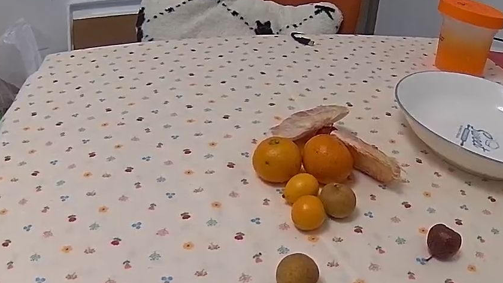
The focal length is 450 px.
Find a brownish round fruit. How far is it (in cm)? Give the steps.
Position in the image: (298, 273)
Endpoints: (276, 278), (318, 272)
Size in pixels = sqrt((318 - 276)**2 + (278 - 272)**2) = 42 px
Real size ~ 2.6 cm
Distance = focal length * real size / size in pixels = 450 * 2.6 / 42 = 27.9 cm
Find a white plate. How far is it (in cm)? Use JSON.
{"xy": [481, 125], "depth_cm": 47.8}
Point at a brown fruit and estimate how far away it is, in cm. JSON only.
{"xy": [445, 241], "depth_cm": 30.1}
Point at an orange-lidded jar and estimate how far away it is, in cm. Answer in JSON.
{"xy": [471, 24], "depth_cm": 55.5}
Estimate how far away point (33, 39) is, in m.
1.339
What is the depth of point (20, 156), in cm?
35.4
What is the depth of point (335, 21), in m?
0.956
